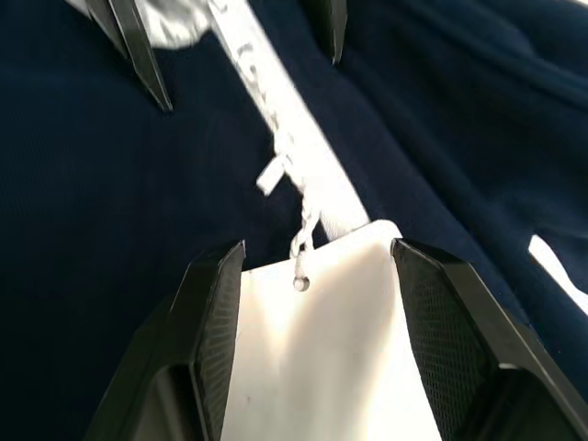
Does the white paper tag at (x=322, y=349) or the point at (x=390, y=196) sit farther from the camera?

the point at (x=390, y=196)

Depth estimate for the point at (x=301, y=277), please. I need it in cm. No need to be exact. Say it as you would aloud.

ten centimetres

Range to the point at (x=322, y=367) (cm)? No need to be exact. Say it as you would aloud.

ten centimetres

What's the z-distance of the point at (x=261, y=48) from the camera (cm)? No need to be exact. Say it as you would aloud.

fourteen centimetres

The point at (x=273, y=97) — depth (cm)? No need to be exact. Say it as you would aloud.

thirteen centimetres

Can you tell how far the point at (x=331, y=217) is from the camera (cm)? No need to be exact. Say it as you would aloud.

twelve centimetres

